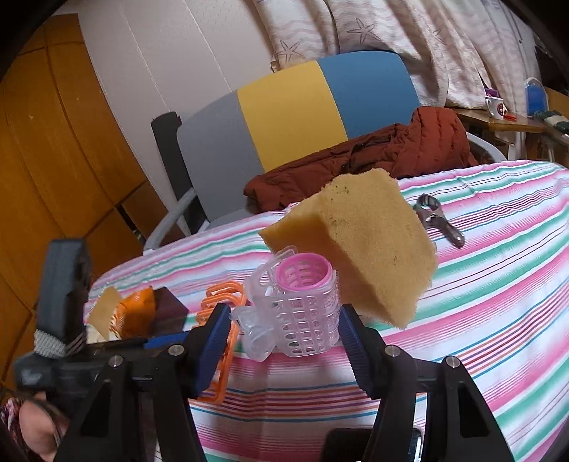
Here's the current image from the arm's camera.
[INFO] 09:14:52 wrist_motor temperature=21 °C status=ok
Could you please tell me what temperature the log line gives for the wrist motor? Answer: The log line gives a wrist motor temperature of 21 °C.
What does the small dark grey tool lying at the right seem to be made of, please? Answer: It seems to be made of metal.
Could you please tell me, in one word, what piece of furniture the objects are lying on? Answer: Bed
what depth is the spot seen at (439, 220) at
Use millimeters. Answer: 241 millimeters
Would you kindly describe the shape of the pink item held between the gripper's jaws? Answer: It is roughly cylindrical, with a round end.
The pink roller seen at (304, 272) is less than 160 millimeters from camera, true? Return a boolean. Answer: True
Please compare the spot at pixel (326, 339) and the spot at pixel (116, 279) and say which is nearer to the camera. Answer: The spot at pixel (326, 339)
